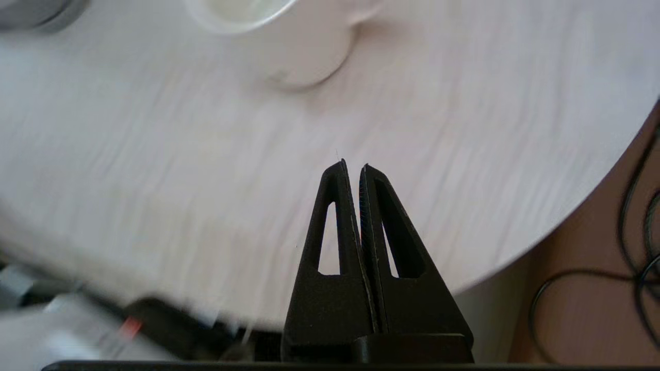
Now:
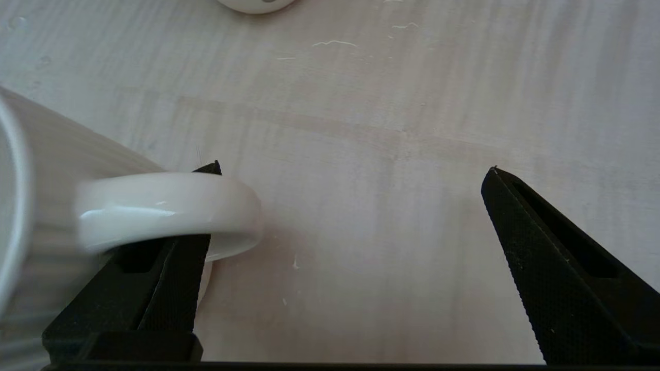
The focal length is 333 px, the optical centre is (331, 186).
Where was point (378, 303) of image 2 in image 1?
[447, 43]
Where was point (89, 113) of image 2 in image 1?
out of view
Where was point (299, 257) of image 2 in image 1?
[402, 24]
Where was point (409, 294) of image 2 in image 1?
[465, 36]
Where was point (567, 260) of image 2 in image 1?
on the gripper
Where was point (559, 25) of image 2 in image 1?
out of view
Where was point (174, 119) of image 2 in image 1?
out of view
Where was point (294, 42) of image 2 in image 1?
out of view
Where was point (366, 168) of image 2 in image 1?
out of view
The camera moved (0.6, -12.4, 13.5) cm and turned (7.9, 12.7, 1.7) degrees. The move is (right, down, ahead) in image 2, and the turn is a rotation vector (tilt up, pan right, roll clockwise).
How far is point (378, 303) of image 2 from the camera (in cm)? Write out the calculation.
In image 1: (447, 43)
Lens distortion: small
With the camera's turn undone = (447, 43) rotated by (-7.9, -12.7, -1.7) degrees = (362, 98)
Shift in y = 98 − 303 = -205 px
Pixels from centre = 98 − 186 = -88 px
Depth = (focal length × move down − pixels from centre × move ahead) / shift = (333 × (-12.4) − (-88) × 13.5) / (-205) = (-4129.2 − (-1188)) / (-205) = -2941.2 / (-205) = 14.3 cm
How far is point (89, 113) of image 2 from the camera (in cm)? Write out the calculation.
In image 1: out of view, so can't triangulate
Depth by eye ≈ 17.7 cm
